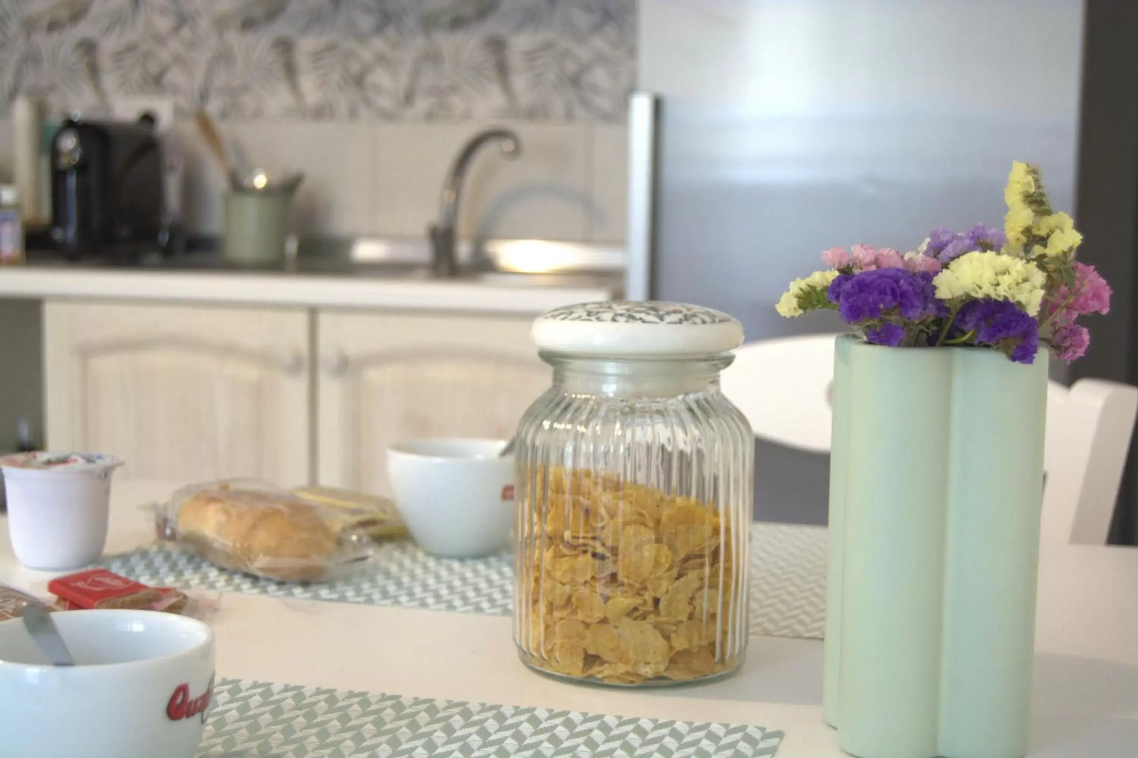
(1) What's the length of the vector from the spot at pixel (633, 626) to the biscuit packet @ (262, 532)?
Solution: 303 millimeters
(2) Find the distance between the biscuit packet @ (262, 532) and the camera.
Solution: 1323 millimeters
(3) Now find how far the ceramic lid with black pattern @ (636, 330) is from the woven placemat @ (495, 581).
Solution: 283 millimeters
